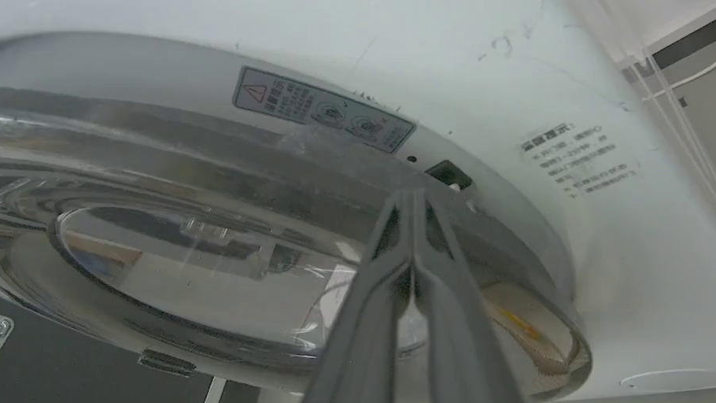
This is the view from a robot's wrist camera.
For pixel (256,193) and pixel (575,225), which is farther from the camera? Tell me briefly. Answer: My answer is pixel (575,225).
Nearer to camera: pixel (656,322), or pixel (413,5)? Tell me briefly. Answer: That would be pixel (413,5).
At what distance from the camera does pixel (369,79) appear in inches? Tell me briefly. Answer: It's 5 in away.
